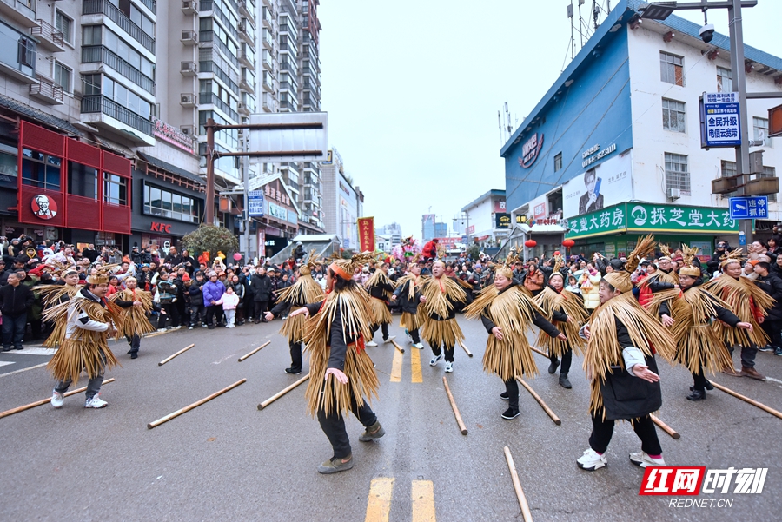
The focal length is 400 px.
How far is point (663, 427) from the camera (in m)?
3.88
